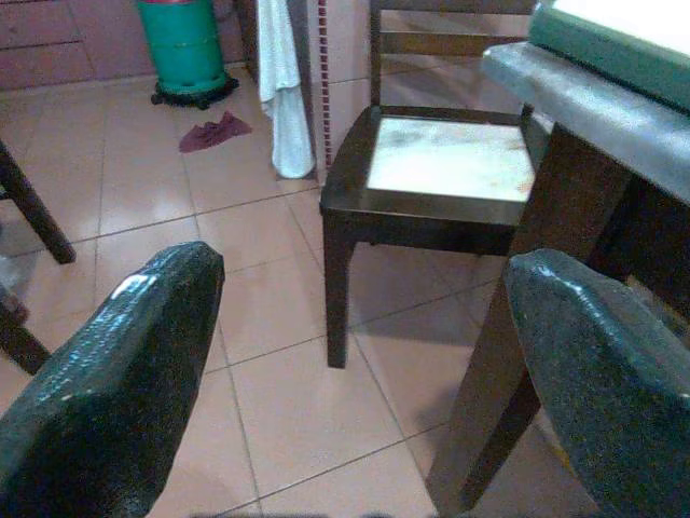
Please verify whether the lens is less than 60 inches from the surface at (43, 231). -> Yes
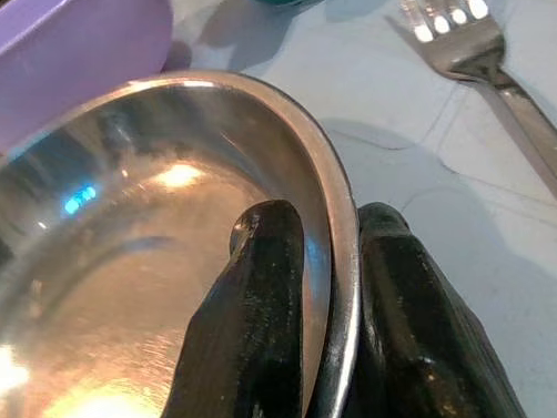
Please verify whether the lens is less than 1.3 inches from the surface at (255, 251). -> No
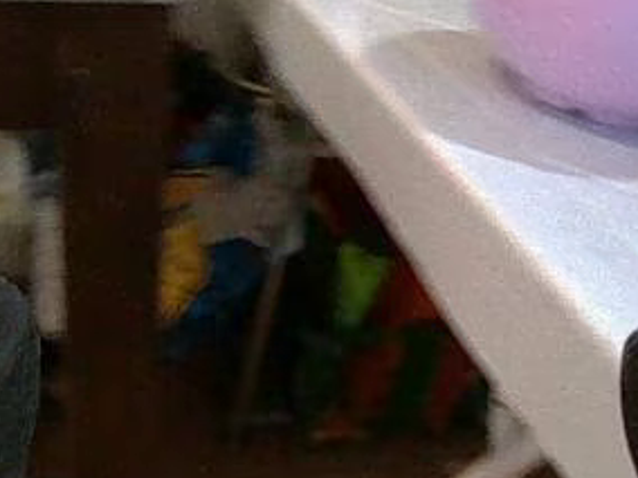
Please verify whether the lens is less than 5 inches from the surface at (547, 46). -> No
